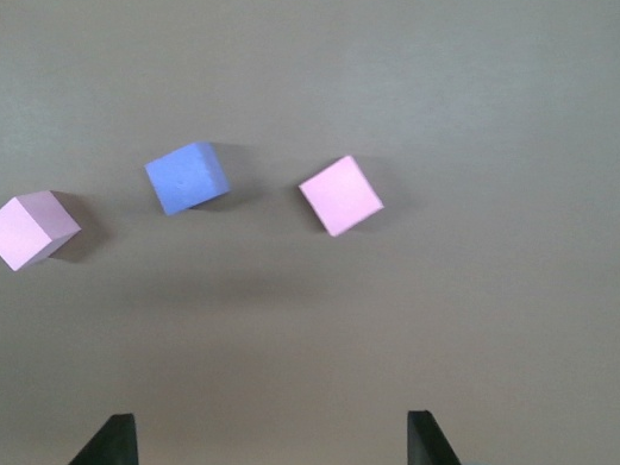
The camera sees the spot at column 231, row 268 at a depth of 547 mm.
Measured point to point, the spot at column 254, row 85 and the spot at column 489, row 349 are 411 mm apart.
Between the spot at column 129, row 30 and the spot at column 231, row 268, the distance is 285 mm.
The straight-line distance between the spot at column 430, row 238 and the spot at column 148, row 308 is 350 mm.
